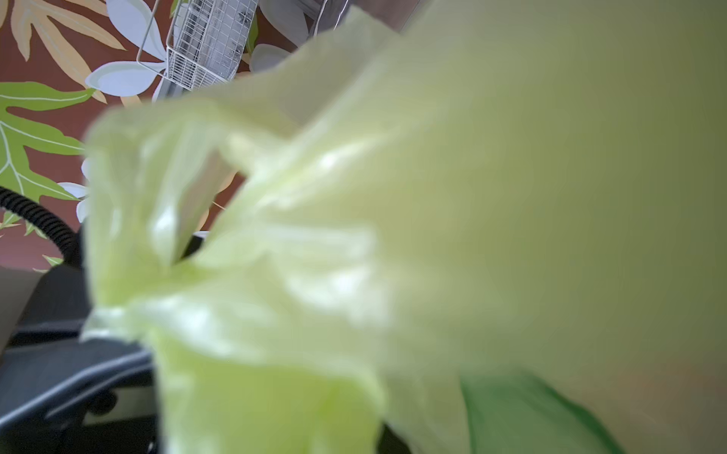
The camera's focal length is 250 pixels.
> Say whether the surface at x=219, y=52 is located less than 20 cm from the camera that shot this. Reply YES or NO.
NO
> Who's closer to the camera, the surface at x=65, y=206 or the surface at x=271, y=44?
surface at x=65, y=206
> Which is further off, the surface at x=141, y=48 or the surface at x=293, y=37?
surface at x=293, y=37
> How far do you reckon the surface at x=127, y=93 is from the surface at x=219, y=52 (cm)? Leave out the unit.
21.0
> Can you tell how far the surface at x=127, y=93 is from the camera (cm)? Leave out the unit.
44.9
